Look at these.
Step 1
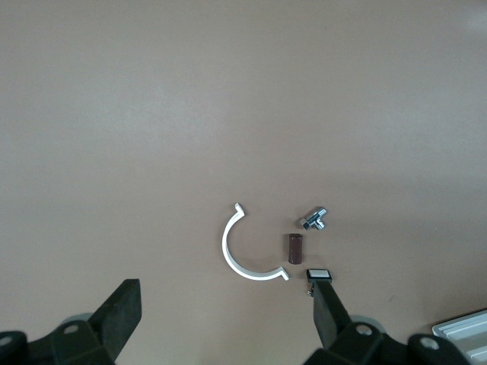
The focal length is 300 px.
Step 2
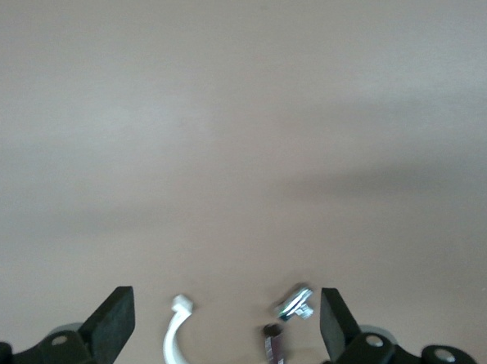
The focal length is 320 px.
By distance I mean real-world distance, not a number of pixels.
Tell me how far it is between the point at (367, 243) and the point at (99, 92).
About 41.2cm.
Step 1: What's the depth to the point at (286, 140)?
About 62.7cm.
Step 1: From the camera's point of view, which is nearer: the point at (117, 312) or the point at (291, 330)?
The point at (117, 312).
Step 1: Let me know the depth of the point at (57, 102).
About 63.1cm.
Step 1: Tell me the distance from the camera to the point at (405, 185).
About 63.0cm.
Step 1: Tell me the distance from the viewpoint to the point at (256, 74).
About 61.1cm.
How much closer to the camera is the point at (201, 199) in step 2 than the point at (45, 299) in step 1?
25.9cm.
